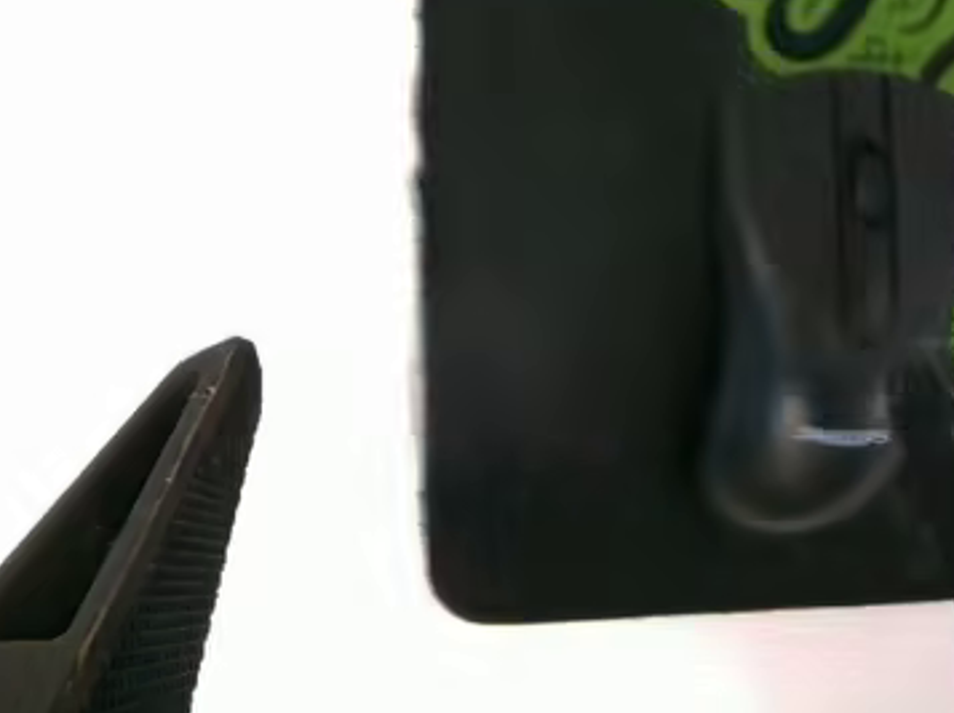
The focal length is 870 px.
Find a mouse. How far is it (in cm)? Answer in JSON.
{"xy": [840, 145], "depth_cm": 19.2}
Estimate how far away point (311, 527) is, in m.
0.22
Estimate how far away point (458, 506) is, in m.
0.22
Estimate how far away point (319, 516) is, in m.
0.22
